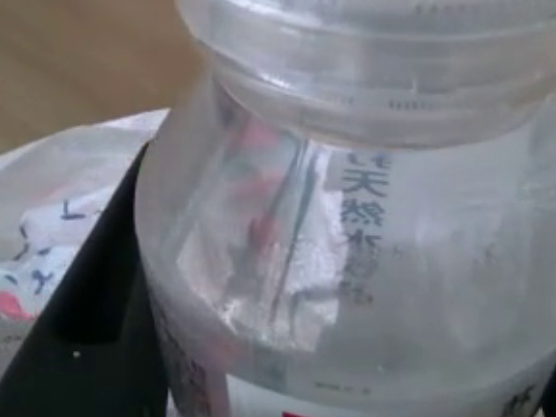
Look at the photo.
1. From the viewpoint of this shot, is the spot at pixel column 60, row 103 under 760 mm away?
Yep
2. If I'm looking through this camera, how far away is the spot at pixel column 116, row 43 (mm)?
Close to 418 mm.
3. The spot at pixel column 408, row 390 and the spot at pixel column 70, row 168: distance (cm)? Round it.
My estimate is 16 cm.
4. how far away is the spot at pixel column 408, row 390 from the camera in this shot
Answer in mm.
Close to 73 mm.
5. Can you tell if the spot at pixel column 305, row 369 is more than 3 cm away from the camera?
Yep
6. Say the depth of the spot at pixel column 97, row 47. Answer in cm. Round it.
Somewhere near 42 cm.
